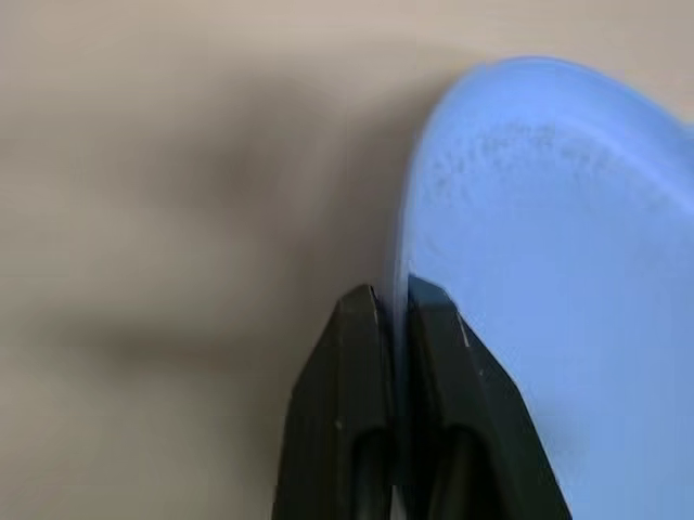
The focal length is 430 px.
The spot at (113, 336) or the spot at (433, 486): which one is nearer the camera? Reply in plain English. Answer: Between the spot at (113, 336) and the spot at (433, 486), the one closer to the camera is the spot at (433, 486).
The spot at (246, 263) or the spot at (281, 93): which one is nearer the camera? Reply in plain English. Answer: Between the spot at (246, 263) and the spot at (281, 93), the one closer to the camera is the spot at (246, 263).
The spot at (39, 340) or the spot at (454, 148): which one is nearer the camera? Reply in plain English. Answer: Between the spot at (39, 340) and the spot at (454, 148), the one closer to the camera is the spot at (39, 340).
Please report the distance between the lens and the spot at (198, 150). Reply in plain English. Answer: The depth at the spot at (198, 150) is 12.4 cm.
